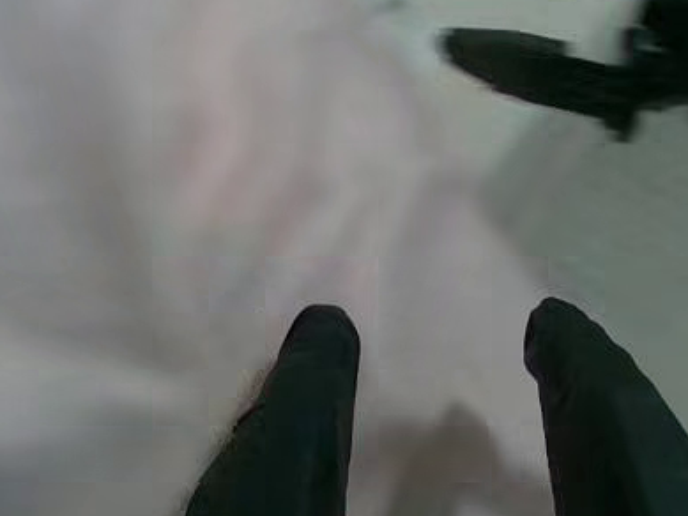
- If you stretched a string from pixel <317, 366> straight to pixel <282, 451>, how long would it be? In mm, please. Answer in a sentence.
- It's about 14 millimeters.
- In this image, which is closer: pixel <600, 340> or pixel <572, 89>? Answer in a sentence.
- Pixel <600, 340> is nearer the lens.
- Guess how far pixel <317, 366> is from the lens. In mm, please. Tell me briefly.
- Around 82 millimeters.
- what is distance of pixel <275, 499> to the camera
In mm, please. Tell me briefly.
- 66 millimeters from the camera.
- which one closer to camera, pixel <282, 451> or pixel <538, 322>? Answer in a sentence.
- That would be pixel <282, 451>.
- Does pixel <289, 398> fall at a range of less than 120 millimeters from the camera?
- yes
